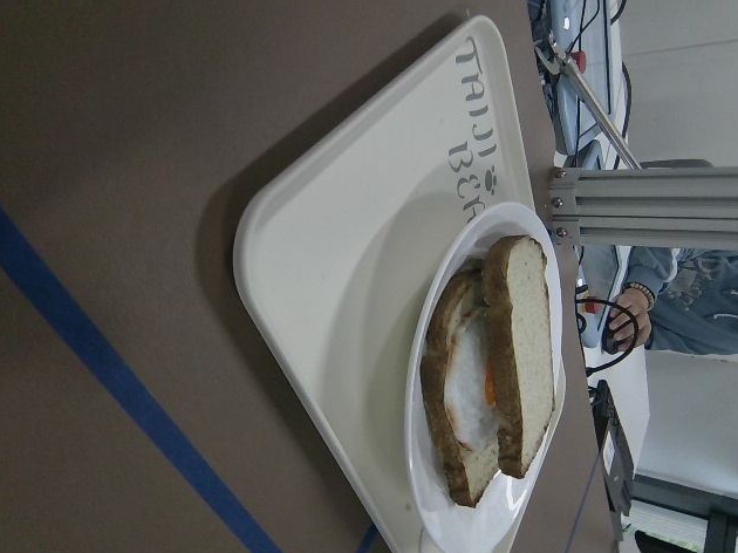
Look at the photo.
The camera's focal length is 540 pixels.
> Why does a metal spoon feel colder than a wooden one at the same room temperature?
Metal conducts heat away from your hand faster than wood does.
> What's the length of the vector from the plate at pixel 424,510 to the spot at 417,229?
15.4 centimeters.
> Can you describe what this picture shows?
A sandwich of brown-crusted bread with what looks like a fried egg inside sits in a white dish on a cream tray, with a person and some equipment in the background.
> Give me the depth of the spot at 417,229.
30.7 centimeters.
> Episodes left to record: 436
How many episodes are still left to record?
436 episodes
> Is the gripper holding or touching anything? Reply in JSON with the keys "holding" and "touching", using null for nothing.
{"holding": null, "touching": null}
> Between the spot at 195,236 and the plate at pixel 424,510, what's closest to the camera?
The spot at 195,236.
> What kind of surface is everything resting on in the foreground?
A brown tabletop with blue tape
